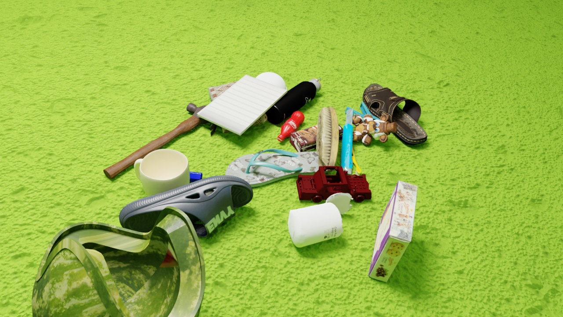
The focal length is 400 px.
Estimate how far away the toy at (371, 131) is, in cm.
107.7
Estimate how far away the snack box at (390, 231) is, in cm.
79.7
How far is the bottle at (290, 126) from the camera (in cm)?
107.7
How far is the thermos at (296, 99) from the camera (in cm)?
115.8
